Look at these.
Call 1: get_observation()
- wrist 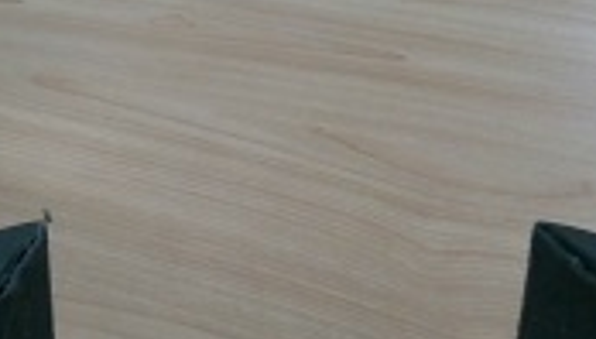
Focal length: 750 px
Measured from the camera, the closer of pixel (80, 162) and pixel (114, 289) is pixel (114, 289).
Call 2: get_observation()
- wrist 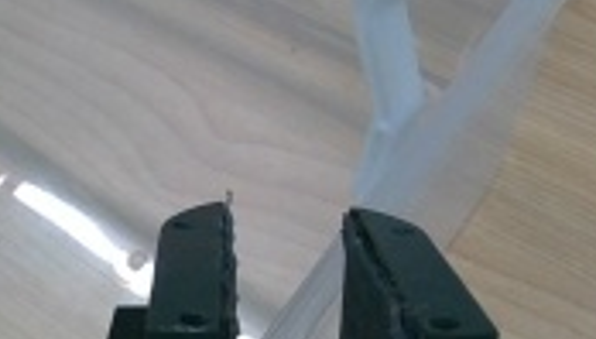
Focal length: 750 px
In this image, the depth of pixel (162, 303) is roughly 8 cm.
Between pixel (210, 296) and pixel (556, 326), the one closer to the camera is pixel (210, 296).
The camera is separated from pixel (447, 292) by 8 cm.
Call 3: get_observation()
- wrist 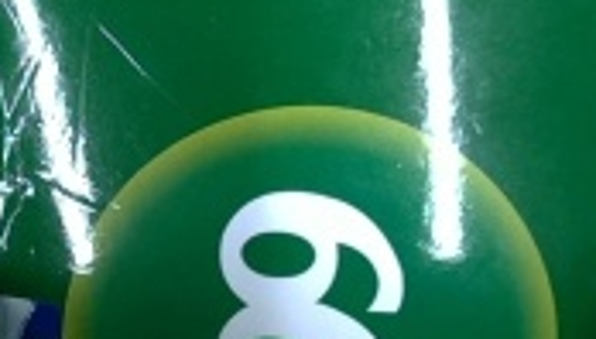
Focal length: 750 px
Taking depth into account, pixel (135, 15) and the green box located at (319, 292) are 4 cm apart.
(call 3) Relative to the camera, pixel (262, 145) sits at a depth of 8 cm.
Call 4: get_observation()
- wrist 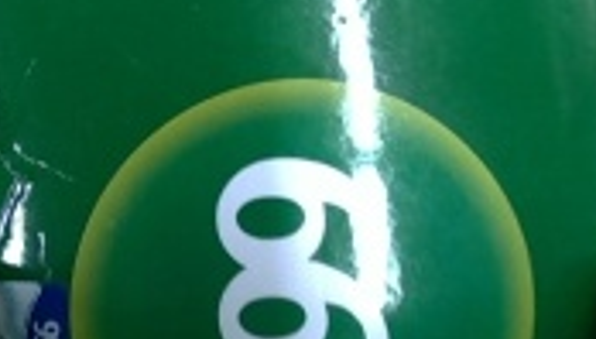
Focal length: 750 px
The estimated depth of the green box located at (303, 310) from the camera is 8 cm.
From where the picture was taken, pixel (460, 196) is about 9 cm away.
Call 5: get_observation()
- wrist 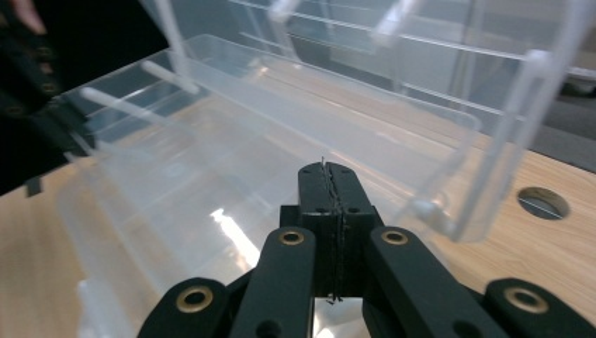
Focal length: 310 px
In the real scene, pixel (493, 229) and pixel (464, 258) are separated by 5 cm, point to point.
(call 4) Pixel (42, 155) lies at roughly 8 cm from the camera.
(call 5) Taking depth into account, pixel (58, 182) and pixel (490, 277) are 59 cm apart.
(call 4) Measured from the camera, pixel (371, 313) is 8 cm away.
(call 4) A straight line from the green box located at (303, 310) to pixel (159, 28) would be 3 cm long.
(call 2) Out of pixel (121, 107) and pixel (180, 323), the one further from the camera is pixel (121, 107).
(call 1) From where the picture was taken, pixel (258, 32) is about 33 cm away.
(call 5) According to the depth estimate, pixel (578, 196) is 34 cm from the camera.
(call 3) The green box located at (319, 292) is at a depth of 8 cm.
